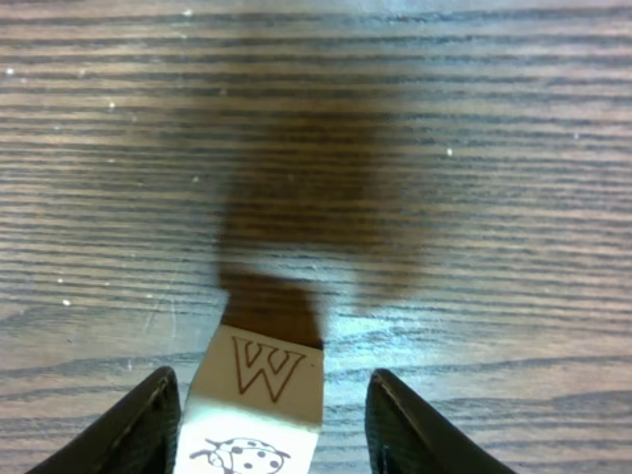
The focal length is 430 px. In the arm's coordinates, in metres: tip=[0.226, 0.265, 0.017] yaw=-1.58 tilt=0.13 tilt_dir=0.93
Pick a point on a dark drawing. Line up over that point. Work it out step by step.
Dark drawing: pixel (242, 454)
Spot straight below the gripper: (269, 392)
Error right in the image ≈ -0.005 m
Error up in the image ≈ -0.010 m
Image right, in the arm's axes = (cos(yaw), sin(yaw)) = (cos(-1.58), sin(-1.58)) = (-0.009, -1.000)
Image up, in the arm's axes = (-sin(yaw), cos(yaw)) = (1.000, -0.009)
Move = error right * image right + error up * image up = -0.005 * (-0.009, -1.000) + (-0.010) * (1.000, -0.009) = (-0.010, 0.005) m
Goal = tip + move = (0.226, 0.265) + (-0.010, 0.005) = (0.216, 0.270) m
Distance to move = sqrt((-0.010)^2 + 0.005^2) = 0.011 m
Lined up before the move (within 0.02 m)? 0.011 < 0.02, so yes
